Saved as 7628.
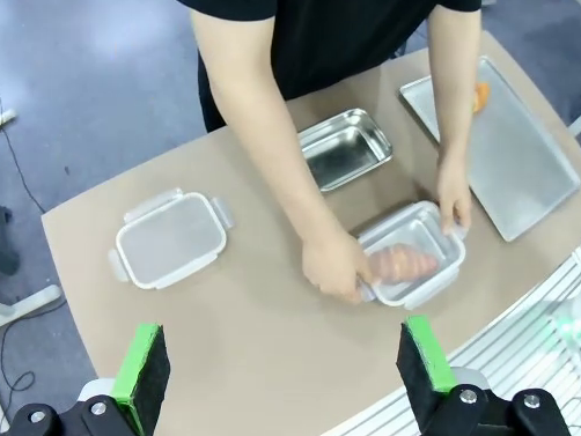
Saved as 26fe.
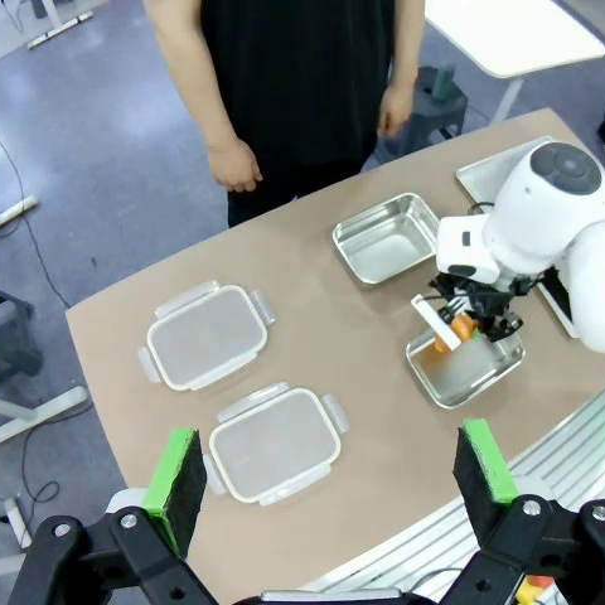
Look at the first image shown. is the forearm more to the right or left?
right
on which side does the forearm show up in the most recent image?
right
